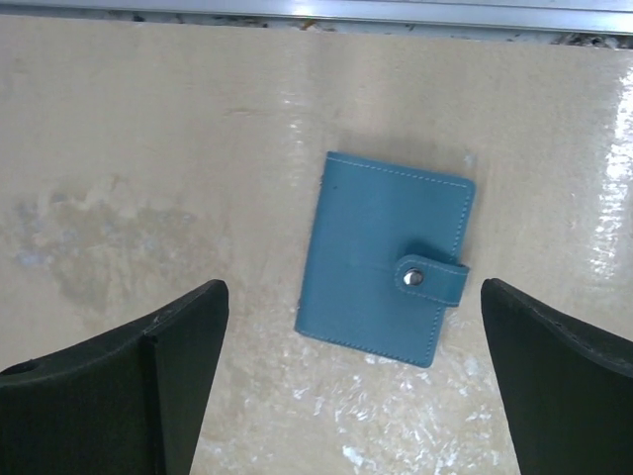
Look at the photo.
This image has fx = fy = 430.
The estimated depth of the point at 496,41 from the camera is 20.0 cm.
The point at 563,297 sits 21.1 cm from the camera.
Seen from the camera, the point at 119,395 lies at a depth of 8.5 cm.
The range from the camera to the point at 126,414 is 8.8 cm.
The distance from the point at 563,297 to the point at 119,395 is 20.9 cm.
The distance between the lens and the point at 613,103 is 18.9 cm.
